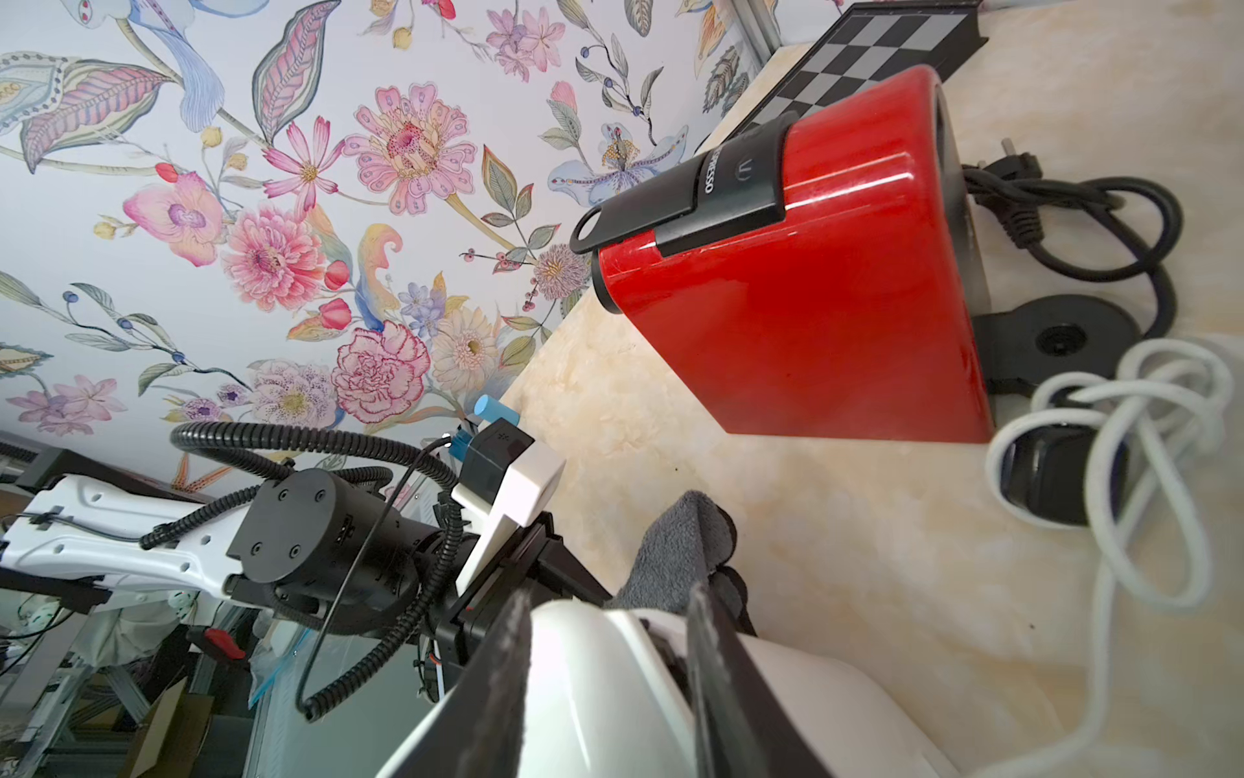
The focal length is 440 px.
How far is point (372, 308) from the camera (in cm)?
62.3
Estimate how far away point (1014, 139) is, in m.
0.339
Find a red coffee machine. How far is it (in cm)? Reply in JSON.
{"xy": [788, 263], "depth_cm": 21.2}
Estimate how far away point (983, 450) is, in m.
0.260
